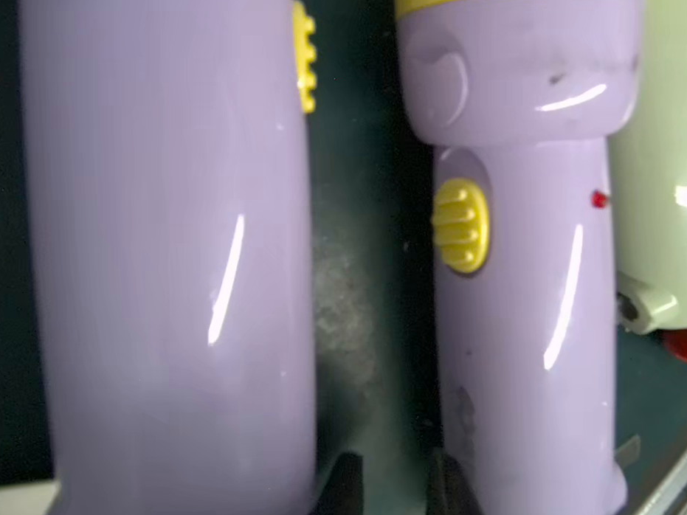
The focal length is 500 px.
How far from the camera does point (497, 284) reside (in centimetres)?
8.6

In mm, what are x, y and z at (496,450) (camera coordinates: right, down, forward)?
(29, 34, 95)

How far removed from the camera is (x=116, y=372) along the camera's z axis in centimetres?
6.3

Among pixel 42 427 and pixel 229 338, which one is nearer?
pixel 229 338

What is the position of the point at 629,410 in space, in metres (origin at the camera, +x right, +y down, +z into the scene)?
(0.093, 0.046, 0.157)

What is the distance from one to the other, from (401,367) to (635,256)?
61 millimetres

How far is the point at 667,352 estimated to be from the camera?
0.528 ft

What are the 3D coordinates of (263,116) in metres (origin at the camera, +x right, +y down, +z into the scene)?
(-0.010, -0.016, 0.060)

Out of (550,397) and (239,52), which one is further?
(550,397)

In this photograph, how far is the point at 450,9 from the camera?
75 mm

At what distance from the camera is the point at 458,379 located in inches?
3.83

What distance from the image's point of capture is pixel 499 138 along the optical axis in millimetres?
79

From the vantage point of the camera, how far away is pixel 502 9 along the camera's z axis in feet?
0.235

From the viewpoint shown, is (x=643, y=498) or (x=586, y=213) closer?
(x=586, y=213)

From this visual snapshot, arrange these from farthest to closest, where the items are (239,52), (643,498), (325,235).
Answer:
(643,498), (325,235), (239,52)

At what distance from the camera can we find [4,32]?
0.079m

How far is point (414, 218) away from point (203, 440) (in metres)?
0.065

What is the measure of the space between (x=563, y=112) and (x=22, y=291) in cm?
9.0

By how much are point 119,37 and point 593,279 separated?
0.080 metres

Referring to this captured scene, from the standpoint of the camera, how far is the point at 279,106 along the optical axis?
62 mm

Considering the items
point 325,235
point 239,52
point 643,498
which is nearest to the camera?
point 239,52

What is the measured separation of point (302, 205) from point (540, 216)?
0.135ft
